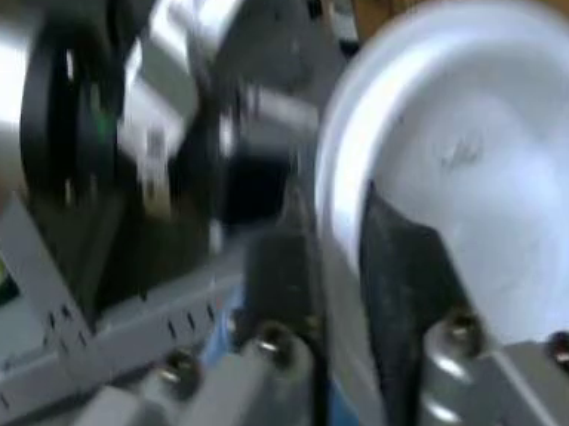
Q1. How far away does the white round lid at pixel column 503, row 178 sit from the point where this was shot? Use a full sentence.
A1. The white round lid at pixel column 503, row 178 has a depth from the camera of 15.6 cm.

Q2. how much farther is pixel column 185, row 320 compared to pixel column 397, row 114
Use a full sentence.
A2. The difference in camera distance, pixel column 185, row 320 minus pixel column 397, row 114, is 52.5 cm.

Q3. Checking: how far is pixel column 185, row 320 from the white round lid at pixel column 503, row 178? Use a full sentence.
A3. The vector from pixel column 185, row 320 to the white round lid at pixel column 503, row 178 has a length of 57.2 cm.

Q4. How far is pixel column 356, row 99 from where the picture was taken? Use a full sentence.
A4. From where the picture was taken, pixel column 356, row 99 is about 14.8 cm away.

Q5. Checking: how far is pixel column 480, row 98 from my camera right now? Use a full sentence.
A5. The distance between the lens and pixel column 480, row 98 is 15.3 cm.

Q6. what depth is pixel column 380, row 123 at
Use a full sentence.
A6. Pixel column 380, row 123 lies at roughly 14.5 cm from the camera.

